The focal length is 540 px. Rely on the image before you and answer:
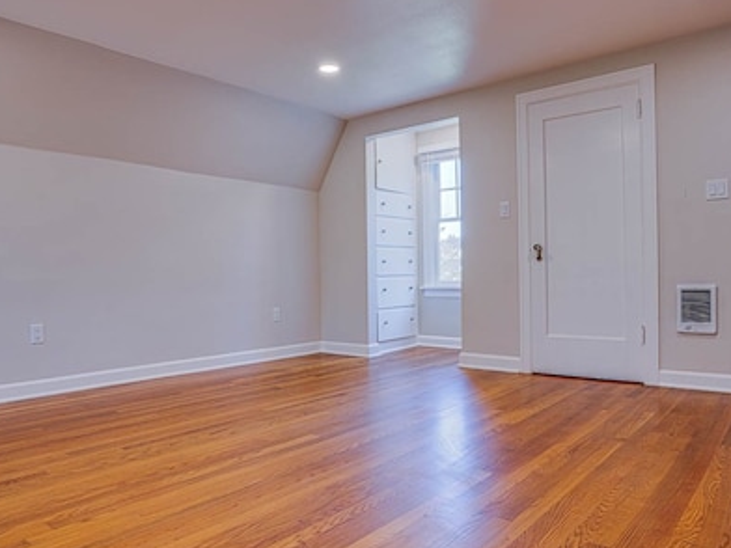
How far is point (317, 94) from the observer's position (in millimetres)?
4397

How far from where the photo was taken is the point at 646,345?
354 centimetres

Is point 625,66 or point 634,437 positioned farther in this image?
point 625,66

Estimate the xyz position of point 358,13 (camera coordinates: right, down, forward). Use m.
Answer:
(-0.03, -1.41, 2.99)

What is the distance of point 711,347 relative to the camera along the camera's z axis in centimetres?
332

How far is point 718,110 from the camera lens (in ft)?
10.8

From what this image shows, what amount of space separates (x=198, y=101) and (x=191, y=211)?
88 centimetres

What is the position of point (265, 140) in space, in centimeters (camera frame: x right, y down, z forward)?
(-85, -114, 469)

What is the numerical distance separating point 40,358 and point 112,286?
673 mm

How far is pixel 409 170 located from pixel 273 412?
3496 millimetres

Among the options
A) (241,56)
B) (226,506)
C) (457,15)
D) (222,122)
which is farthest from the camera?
(222,122)

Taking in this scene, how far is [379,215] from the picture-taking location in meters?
5.28

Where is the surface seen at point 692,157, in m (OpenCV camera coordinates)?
(2.02, -0.72, 3.38)

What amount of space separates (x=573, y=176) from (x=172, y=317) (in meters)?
3.19

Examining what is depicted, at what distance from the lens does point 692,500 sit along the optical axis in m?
1.73

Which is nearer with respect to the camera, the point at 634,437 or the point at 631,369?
the point at 634,437

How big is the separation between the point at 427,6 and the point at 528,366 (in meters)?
2.55

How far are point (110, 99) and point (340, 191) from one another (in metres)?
2.23

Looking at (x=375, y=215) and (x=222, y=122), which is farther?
(x=375, y=215)

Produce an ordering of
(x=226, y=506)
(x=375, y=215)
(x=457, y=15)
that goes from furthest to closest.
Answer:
(x=375, y=215) > (x=457, y=15) > (x=226, y=506)

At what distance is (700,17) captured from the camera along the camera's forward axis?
10.3 ft

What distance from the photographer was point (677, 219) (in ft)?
11.3

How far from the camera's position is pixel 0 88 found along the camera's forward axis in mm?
3220
